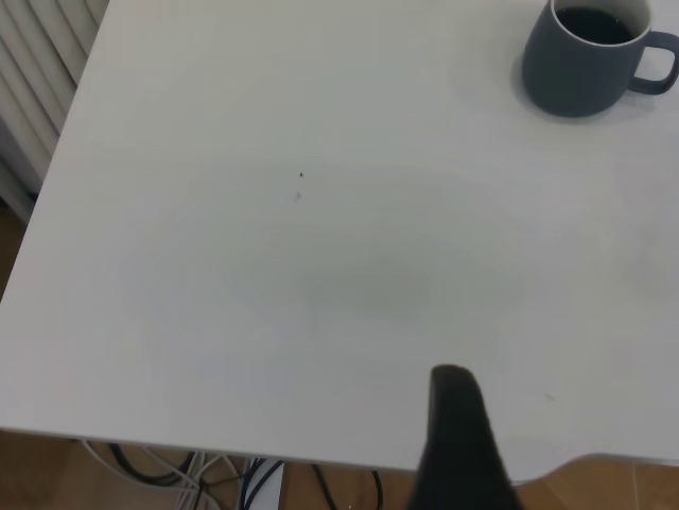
Q: Would you say the spot at pixel <310, 489> or the spot at pixel <279, 293> is farther from the camera?
A: the spot at pixel <310, 489>
Q: The spot at pixel <192, 85> vs the spot at pixel <140, 268>: how much deeper into the scene is the first? (in cm) Round it.
A: ~9 centimetres
Q: How far does the spot at pixel <21, 360> lie from the point of view of this shot? (in cm) Round it.
A: ~50 centimetres
Q: What is the distance between the camera and the spot at pixel <73, 420>? (in cm) Round it.
A: ~48 centimetres
Q: Tell me how far into the scene the spot at pixel <495, 257> sits, measured from the camera. (in cm) Round it.
A: ~53 centimetres
Q: distance the spot at pixel <73, 420> and the spot at pixel <21, 360>
(in cm) Round it.
A: ~7 centimetres
Q: need distance the spot at pixel <279, 293> to the spot at pixel <310, 489>
(in cm) Round it.
A: ~94 centimetres
